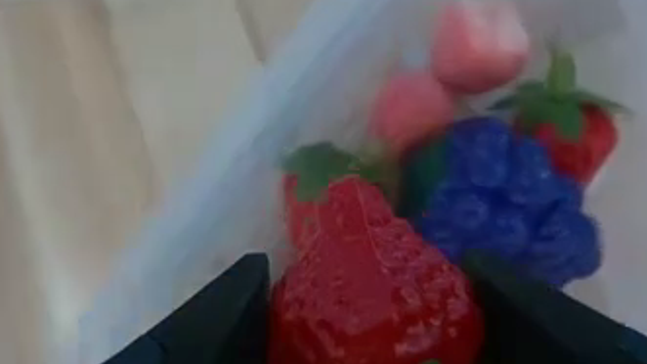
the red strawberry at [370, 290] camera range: 8.6 cm.
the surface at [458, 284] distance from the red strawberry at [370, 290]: 1.4 cm.
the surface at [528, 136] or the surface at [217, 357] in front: The surface at [217, 357].
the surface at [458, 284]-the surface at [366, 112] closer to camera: The surface at [458, 284].
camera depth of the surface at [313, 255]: 9.5 cm.
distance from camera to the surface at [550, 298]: 8.6 cm.
